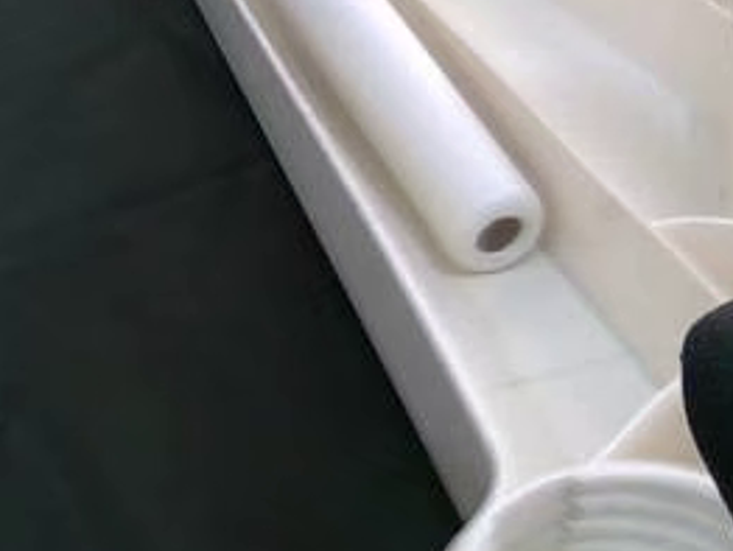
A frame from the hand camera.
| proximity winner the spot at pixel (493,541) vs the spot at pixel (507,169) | the spot at pixel (493,541) |
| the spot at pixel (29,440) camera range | 270mm |
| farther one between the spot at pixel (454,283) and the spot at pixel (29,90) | the spot at pixel (29,90) |
